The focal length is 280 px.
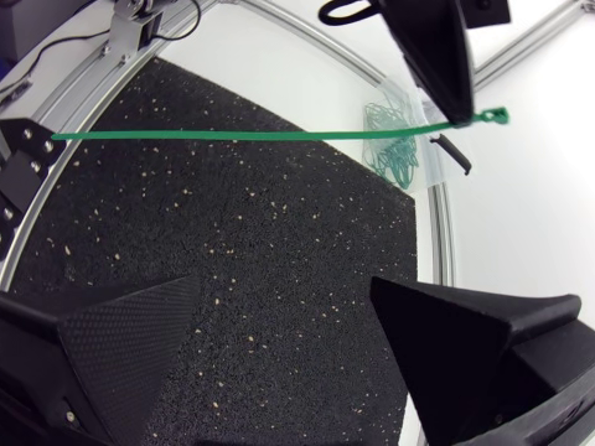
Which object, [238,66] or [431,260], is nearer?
[238,66]

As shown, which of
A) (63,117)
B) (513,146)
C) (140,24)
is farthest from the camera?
(513,146)

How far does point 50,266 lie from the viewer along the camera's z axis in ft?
0.692

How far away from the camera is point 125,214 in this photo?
0.278 meters

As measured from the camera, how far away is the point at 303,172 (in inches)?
17.29

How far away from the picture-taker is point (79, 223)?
244 mm

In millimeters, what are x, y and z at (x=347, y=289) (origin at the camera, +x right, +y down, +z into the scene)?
(75, 99, 408)

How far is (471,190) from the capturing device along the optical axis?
0.597 metres

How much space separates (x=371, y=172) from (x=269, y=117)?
226 mm

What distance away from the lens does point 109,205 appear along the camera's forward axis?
0.270 meters

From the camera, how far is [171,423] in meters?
0.225

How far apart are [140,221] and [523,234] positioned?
65.3 centimetres

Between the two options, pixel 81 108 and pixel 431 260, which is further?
pixel 431 260

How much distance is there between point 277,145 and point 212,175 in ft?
0.409

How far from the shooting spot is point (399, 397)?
38.9 centimetres

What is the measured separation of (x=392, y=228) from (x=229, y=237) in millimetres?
313

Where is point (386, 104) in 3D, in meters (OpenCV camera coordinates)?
(0.188, -0.246, 0.534)

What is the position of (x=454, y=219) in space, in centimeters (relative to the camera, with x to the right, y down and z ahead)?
(38.5, -0.4, 61.6)

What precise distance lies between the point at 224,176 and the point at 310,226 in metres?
0.141

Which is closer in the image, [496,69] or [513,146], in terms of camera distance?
[513,146]

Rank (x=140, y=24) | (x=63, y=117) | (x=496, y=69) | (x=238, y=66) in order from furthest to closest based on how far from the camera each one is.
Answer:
(x=496, y=69) → (x=238, y=66) → (x=140, y=24) → (x=63, y=117)

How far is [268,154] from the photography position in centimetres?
41.6

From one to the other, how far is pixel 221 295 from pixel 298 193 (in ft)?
0.623
